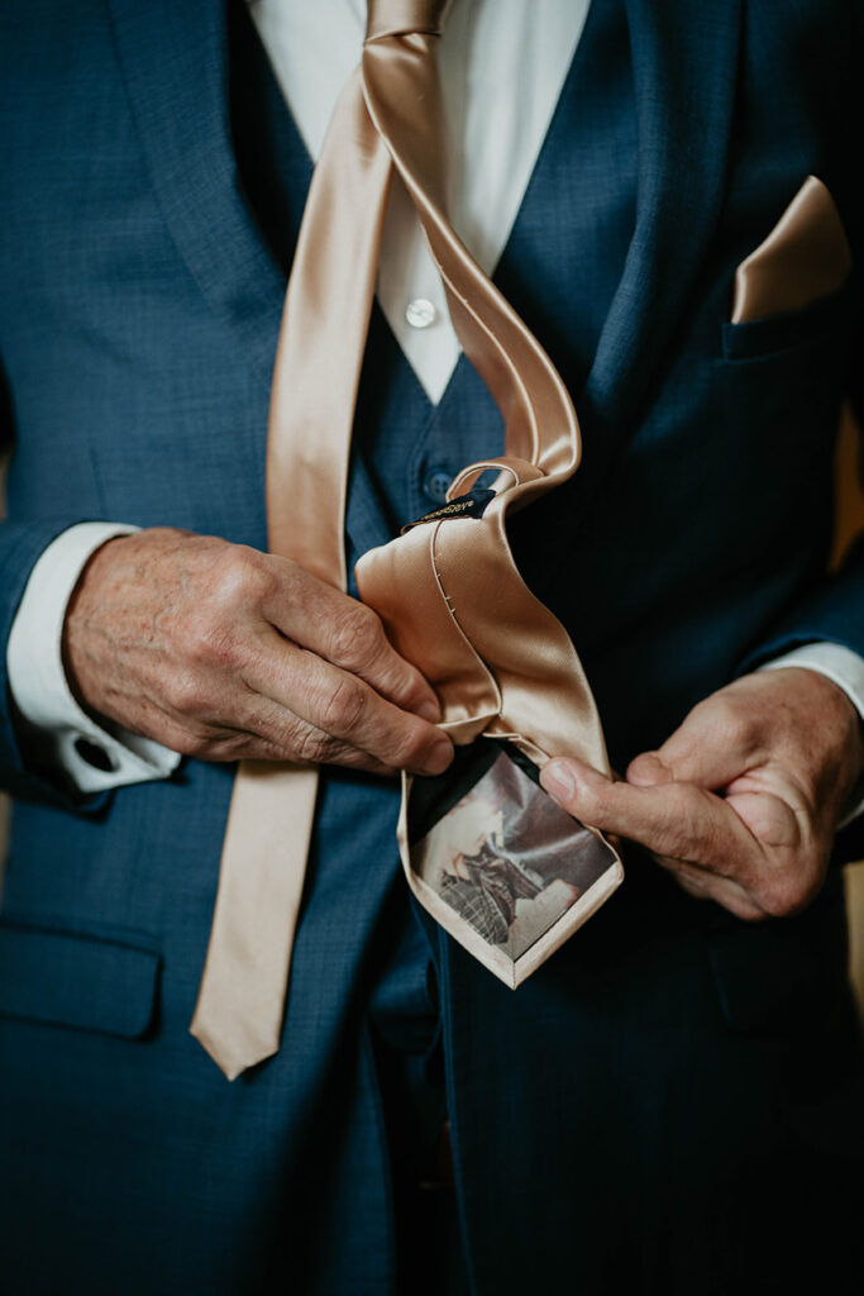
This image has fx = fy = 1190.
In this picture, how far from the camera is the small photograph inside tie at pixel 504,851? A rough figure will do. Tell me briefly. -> The small photograph inside tie at pixel 504,851 sits 44 cm from the camera.
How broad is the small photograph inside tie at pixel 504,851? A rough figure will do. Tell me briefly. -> The small photograph inside tie at pixel 504,851 is approximately 6 cm in width.
